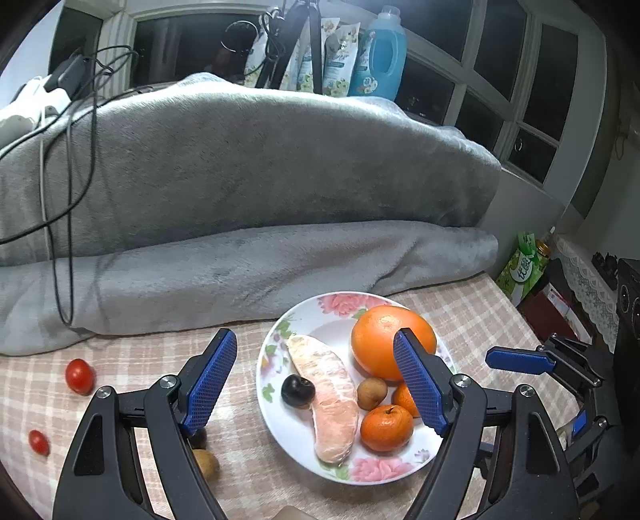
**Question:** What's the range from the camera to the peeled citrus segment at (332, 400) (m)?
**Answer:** It's about 0.16 m away.

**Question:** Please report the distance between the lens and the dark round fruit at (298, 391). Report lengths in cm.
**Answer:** 16 cm, roughly.

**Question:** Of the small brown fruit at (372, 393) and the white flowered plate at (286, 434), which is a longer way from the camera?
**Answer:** The more distant is the small brown fruit.

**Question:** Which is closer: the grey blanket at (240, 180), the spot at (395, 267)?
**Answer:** The grey blanket at (240, 180) is nearer.

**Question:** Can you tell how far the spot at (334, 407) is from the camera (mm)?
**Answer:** The camera is 159 mm from the spot at (334, 407).

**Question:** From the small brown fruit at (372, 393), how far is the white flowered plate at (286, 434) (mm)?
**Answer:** I get 75 mm.

